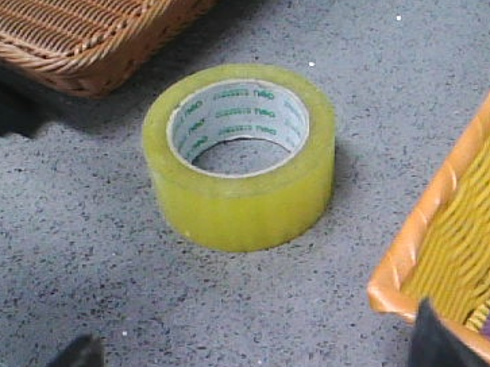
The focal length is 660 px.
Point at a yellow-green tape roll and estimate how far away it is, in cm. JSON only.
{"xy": [243, 212], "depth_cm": 35.3}
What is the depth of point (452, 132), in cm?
43.0
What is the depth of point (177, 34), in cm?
51.7
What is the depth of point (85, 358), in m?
0.102
